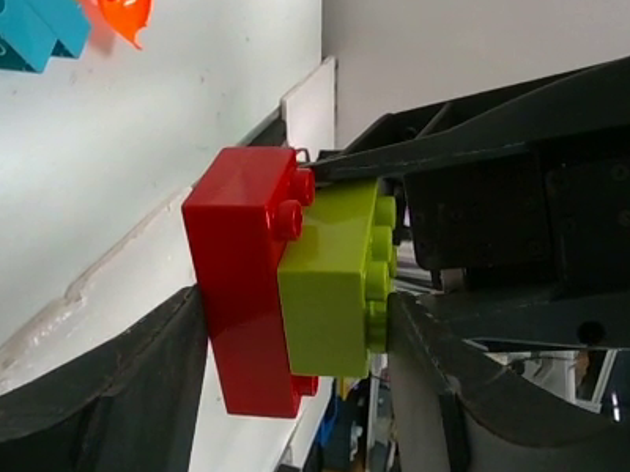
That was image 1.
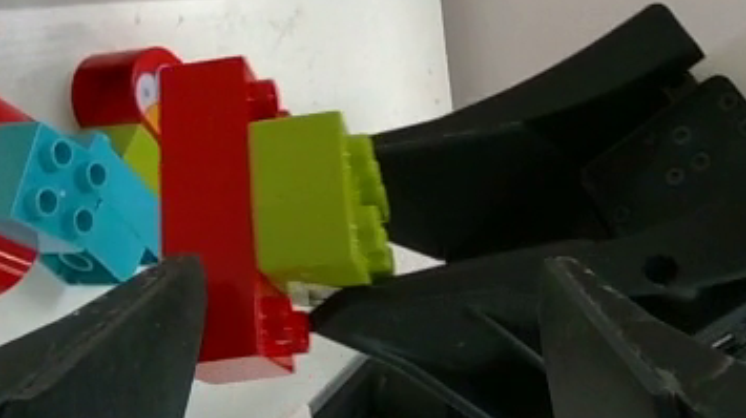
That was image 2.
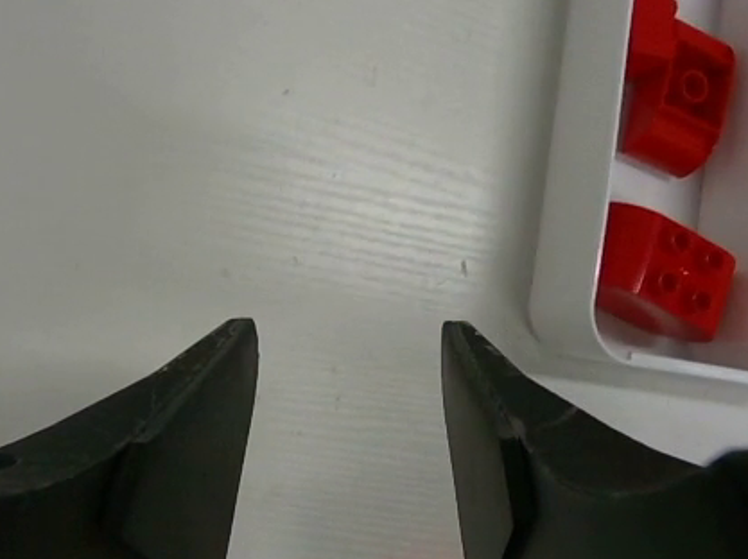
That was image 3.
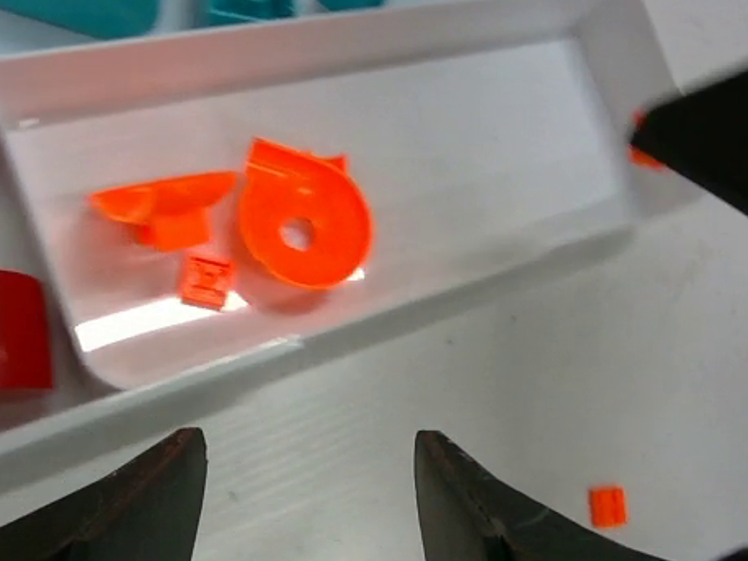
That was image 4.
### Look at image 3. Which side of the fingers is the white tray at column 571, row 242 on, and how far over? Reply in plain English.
That's 0.073 metres right.

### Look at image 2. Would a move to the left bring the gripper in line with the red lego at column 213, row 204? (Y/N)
Y

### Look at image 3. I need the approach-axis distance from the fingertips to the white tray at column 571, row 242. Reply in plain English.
Roughly 0.082 metres ahead of the tips.

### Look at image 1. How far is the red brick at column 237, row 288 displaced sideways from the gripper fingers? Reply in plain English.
0.016 metres left, more or less.

